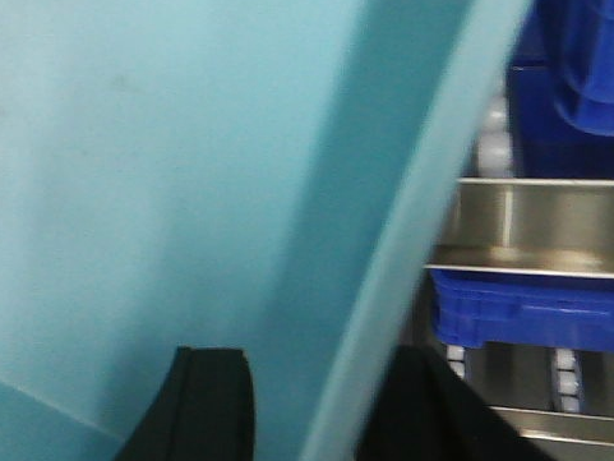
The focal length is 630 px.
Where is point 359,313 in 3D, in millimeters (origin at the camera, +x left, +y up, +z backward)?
(-8, -13, -95)

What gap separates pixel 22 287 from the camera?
0.19 m

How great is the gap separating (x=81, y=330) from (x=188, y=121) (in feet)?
0.23

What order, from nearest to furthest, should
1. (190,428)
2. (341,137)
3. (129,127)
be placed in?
(190,428), (341,137), (129,127)

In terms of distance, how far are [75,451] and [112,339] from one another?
0.03 metres

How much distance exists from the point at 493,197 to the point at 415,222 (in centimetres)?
36.5

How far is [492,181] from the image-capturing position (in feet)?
1.41

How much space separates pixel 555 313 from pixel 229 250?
2.413ft

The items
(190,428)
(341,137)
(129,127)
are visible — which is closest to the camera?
(190,428)

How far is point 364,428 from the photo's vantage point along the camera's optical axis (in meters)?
0.10

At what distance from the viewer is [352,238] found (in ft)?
0.48

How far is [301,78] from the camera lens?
0.516ft

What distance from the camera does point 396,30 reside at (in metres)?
0.14

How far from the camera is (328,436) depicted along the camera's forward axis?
9.4cm

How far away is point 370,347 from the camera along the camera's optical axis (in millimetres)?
94

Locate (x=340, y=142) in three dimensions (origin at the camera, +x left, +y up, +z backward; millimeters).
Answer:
(-8, 21, -149)

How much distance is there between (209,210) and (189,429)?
92 mm

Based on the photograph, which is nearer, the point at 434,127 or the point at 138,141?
the point at 434,127

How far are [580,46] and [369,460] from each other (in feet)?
1.26

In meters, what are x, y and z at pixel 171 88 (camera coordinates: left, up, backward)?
(0.036, 0.038, -0.168)

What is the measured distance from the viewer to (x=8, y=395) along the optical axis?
0.640ft

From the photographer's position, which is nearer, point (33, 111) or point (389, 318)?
point (389, 318)
